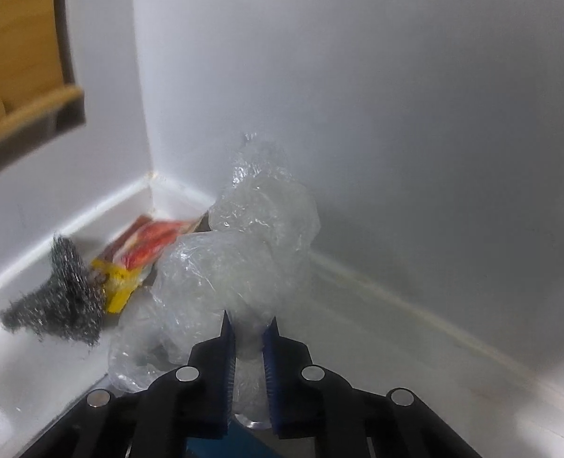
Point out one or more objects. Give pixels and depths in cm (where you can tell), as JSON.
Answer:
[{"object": "red-and-yellow wrapper", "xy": [147, 243], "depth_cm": 26.6}, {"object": "crumpled clear plastic bag", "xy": [250, 252]}]

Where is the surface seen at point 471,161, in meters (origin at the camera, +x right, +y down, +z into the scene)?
(0.107, -0.039, 0.135)

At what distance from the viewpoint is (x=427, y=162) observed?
15.1cm

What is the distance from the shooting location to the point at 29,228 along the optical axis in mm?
193

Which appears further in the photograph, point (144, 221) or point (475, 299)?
point (144, 221)

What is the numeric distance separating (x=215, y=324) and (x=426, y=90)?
0.530ft

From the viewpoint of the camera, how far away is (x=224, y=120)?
0.217 m

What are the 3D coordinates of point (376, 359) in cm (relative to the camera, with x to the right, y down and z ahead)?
(7.9, 10.3, 20.9)

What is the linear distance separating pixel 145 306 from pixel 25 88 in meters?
0.209

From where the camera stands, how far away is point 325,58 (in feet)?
0.491

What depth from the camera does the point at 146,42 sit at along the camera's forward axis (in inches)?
8.14

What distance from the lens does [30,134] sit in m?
0.166

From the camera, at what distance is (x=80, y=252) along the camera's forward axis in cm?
24.3

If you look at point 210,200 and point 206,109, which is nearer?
point 206,109

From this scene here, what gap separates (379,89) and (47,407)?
31.6cm

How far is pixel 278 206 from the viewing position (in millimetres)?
143

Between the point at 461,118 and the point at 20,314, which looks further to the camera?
the point at 20,314

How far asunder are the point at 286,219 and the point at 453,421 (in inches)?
8.40
